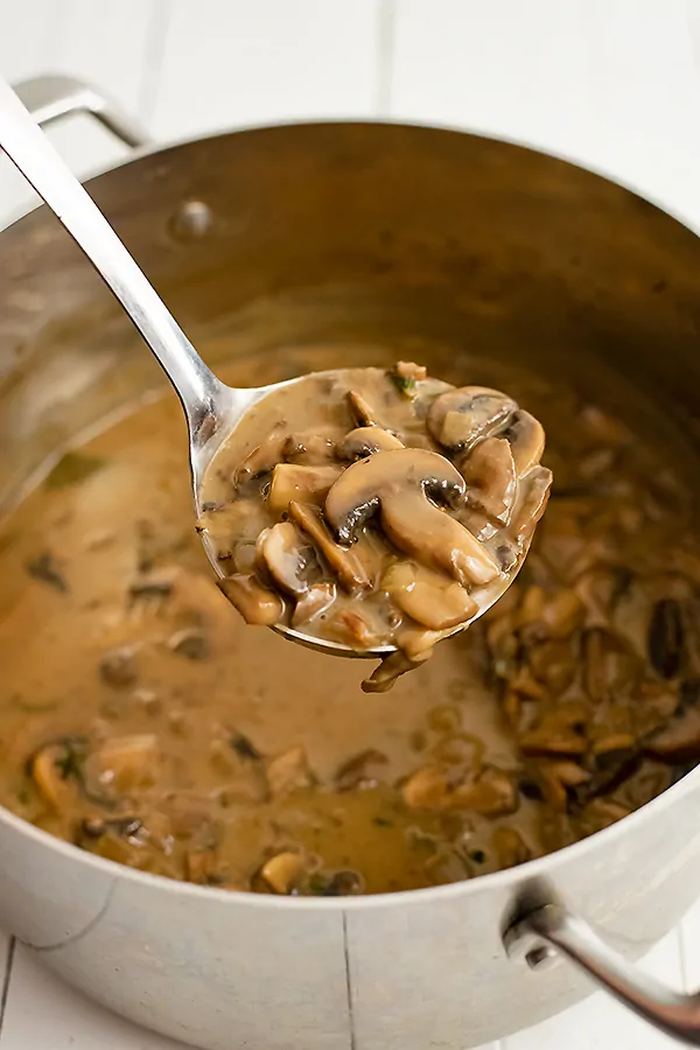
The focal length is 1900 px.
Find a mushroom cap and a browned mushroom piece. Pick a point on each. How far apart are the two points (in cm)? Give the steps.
Mushroom cap: pixel (389, 483), depth ≈ 44.1 cm
Browned mushroom piece: pixel (411, 510), depth ≈ 43.7 cm
Difference across the image ≈ 0.8 cm
Depth difference = 44.1 - 43.7 = 0.4 cm
Total distance = sqrt(difference across the image^2 + depth difference^2) = sqrt(0.8^2 + 0.4^2) = 0.9 cm
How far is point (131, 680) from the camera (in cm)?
51.2
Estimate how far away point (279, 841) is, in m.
0.475
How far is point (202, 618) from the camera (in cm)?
52.5
